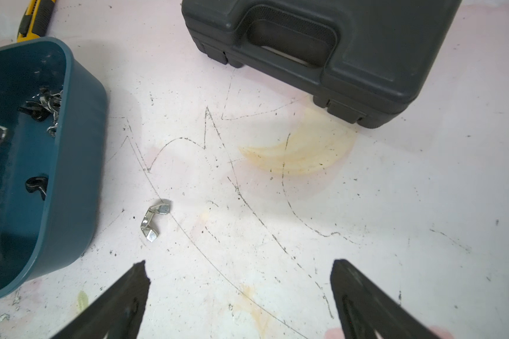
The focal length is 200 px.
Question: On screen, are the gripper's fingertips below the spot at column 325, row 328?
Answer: No.

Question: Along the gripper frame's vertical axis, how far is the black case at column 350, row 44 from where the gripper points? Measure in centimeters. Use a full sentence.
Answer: For the arm to point straight at the black case at column 350, row 44, its up/down shift in the gripper frame is 9.5 cm up.

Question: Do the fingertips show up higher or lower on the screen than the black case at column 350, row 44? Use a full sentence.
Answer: The fingertips are lower in the photo.

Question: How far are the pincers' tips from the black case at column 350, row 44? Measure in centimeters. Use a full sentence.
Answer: The straight-line distance between the gripper tips and the black case at column 350, row 44 is 17.5 cm.

